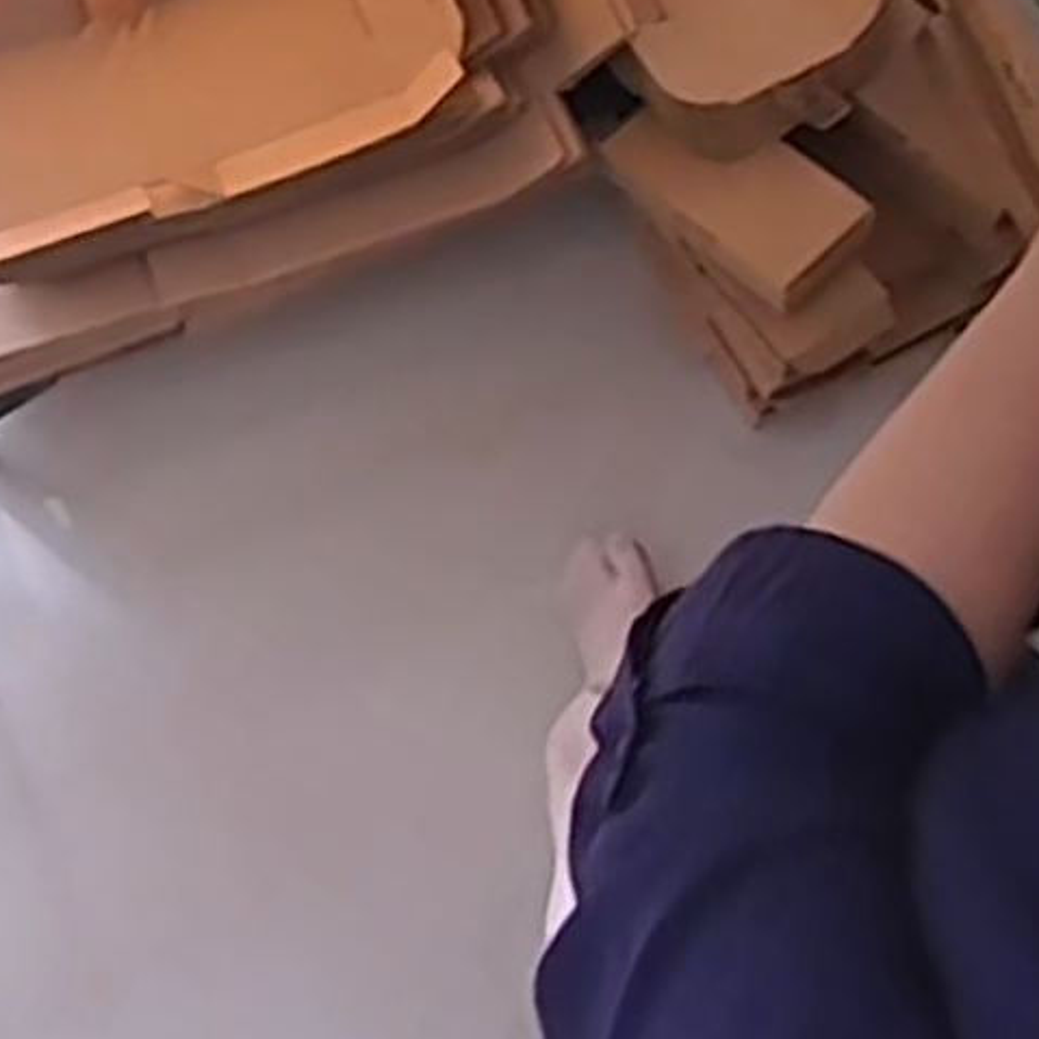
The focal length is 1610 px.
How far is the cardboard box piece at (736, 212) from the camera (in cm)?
126.7
